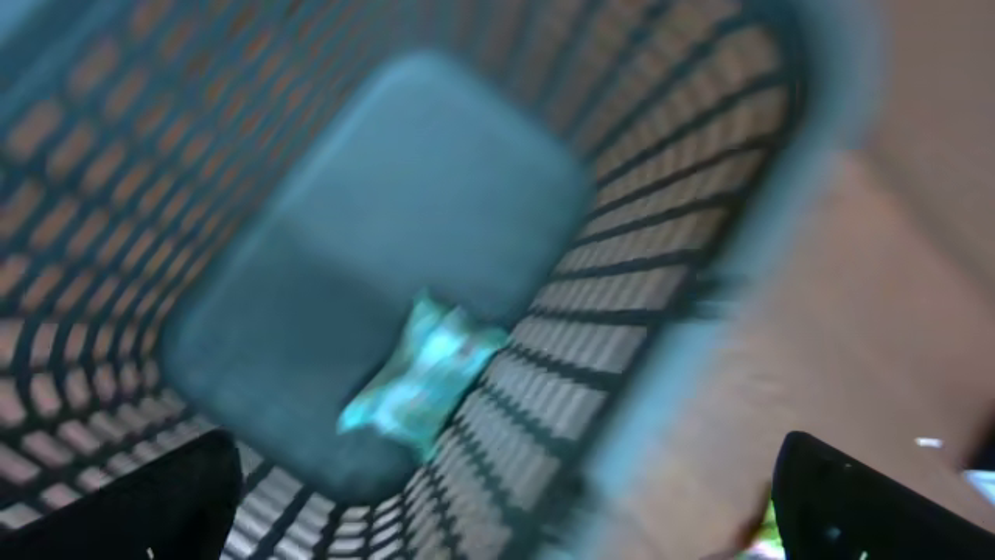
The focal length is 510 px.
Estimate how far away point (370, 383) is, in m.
0.404
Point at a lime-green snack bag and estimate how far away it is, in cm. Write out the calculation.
Pixel: (406, 403)
Endpoints: (386, 436), (465, 315)
Span in the image = sqrt((465 - 386)^2 + (436 - 315)^2) = 145 px
Actual span ≈ 11.2 cm
Distance = focal length * actual span / span in the image = 510 * 11.2 / 145 = 39.4 cm
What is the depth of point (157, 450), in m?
0.323
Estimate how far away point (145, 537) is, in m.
0.070
